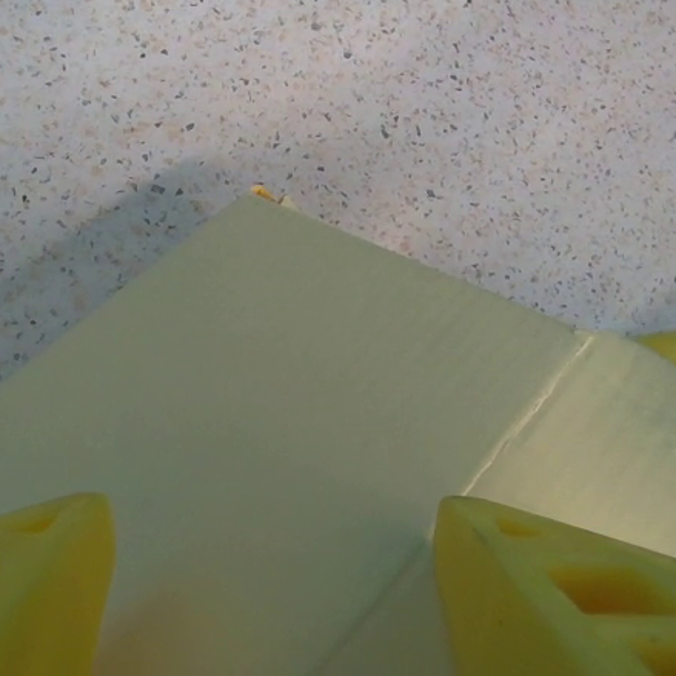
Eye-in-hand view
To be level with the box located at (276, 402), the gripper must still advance 3.8 centimeters.
